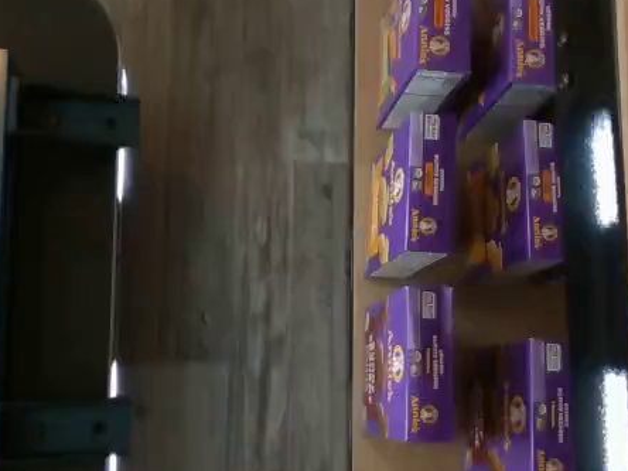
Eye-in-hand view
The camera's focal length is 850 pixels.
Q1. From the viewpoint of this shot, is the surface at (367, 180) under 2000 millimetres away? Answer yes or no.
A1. Yes

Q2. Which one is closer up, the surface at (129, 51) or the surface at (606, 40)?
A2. surface at (606, 40)

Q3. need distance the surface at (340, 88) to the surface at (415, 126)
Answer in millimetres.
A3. 316

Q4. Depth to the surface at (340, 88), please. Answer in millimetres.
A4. 1116

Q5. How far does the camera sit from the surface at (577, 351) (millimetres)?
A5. 380

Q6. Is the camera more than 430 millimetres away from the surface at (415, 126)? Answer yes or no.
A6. Yes

